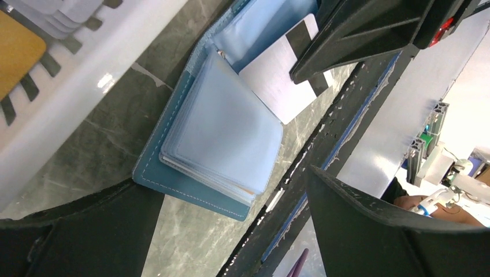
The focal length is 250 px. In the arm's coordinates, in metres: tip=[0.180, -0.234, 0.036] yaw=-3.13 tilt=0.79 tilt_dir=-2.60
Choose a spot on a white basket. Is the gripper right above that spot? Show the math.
White basket: pixel (87, 75)
Spot straight below the gripper: (233, 169)
Offset right in the picture ≈ -0.062 m
Offset up in the picture ≈ 0.070 m
Picture right, in the arm's axes = (cos(yaw), sin(yaw)) = (cos(-3.13), sin(-3.13)) = (-1.000, -0.012)
Picture up, in the arm's axes = (-sin(yaw), cos(yaw)) = (0.012, -1.000)
Move = offset right × picture right + offset up × picture up = -0.062 × (-1.000, -0.012) + 0.070 × (0.012, -1.000) = (0.063, -0.069) m
Target = tip + move = (0.180, -0.234) + (0.063, -0.069) = (0.243, -0.303) m
Distance to move = √(0.063² + (-0.069)²) = 0.093 m
Lined up (within 0.02 m)? 0.093 ≥ 0.02, so no
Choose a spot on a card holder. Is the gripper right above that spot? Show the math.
Card holder: pixel (191, 191)
Spot straight below the gripper: (233, 169)
Offset right in the picture ≈ -0.029 m
Offset up in the picture ≈ 0.000 m
Picture right, in the arm's axes = (cos(yaw), sin(yaw)) = (cos(-3.13), sin(-3.13)) = (-1.000, -0.012)
Picture up, in the arm's axes = (-sin(yaw), cos(yaw)) = (0.012, -1.000)
Move = offset right × picture right + offset up × picture up = -0.029 × (-1.000, -0.012) + 0.000 × (0.012, -1.000) = (0.029, 0.000) m
Target = tip + move = (0.180, -0.234) + (0.029, 0.000) = (0.209, -0.234) m
Distance to move = √(0.029² + 0.000²) = 0.029 m
Lined up (within 0.02 m)? 0.029 ≥ 0.02, so no
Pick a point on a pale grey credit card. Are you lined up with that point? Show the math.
Pale grey credit card: pixel (278, 81)
Spot straight below the gripper: (233, 169)
Offset right in the picture ≈ 0.052 m
Offset up in the picture ≈ 0.040 m
Picture right, in the arm's axes = (cos(yaw), sin(yaw)) = (cos(-3.13), sin(-3.13)) = (-1.000, -0.012)
Picture up, in the arm's axes = (-sin(yaw), cos(yaw)) = (0.012, -1.000)
Move = offset right × picture right + offset up × picture up = 0.052 × (-1.000, -0.012) + 0.040 × (0.012, -1.000) = (-0.052, -0.041) m
Target = tip + move = (0.180, -0.234) + (-0.052, -0.041) = (0.128, -0.275) m
Distance to move = √((-0.052)² + (-0.041)²) = 0.066 m
Lined up (within 0.02 m)? 0.066 ≥ 0.02, so no
